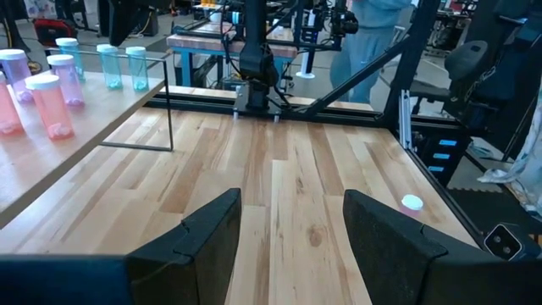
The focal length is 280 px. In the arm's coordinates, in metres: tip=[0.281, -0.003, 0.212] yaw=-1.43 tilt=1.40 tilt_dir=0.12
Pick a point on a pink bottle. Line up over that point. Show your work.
Pink bottle: at (44, 84)
Going straight down, the gripper lands: below the picture
Offset right in the picture ≈ -0.232 m
Offset up in the picture ≈ 0.176 m
Picture right, in the arm's axes = (cos(yaw), sin(yaw)) = (cos(-1.43), sin(-1.43)) = (0.140, -0.990)
Picture up, in the arm's axes = (-sin(yaw), cos(yaw)) = (0.990, 0.140)
Move = offset right × picture right + offset up × picture up = -0.232 × (0.140, -0.990) + 0.176 × (0.990, 0.140) = (0.142, 0.254) m
Target = tip + move = (0.281, -0.003) + (0.142, 0.254) = (0.423, 0.251) m
Length of the move = √(0.142² + 0.254²) = 0.291 m
Lined up before the move (within 0.02 m)? 0.291 ≥ 0.02, so no
